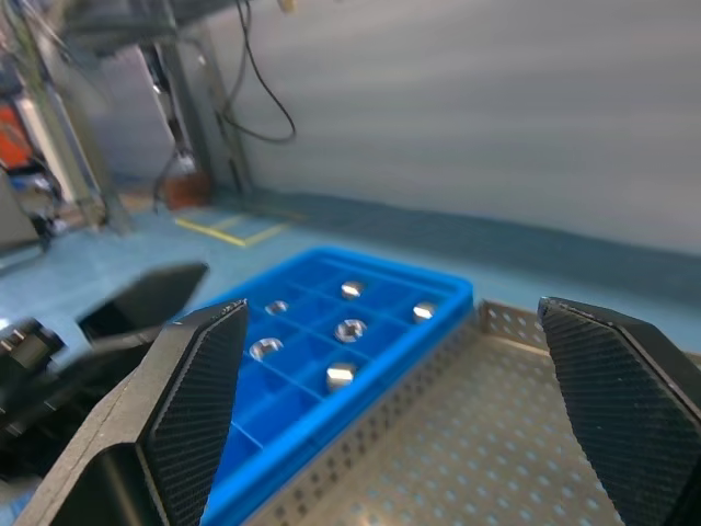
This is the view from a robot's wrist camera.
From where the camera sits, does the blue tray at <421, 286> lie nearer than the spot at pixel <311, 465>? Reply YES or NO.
NO
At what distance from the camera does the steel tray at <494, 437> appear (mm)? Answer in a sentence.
From the look of it, the steel tray at <494, 437> is 335 mm from the camera.
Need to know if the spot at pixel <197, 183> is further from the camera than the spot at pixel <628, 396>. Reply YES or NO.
YES
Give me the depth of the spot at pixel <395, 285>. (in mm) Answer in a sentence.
From the look of it, the spot at pixel <395, 285> is 462 mm from the camera.
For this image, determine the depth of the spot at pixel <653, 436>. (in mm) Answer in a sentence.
From the lens, the spot at pixel <653, 436> is about 66 mm away.
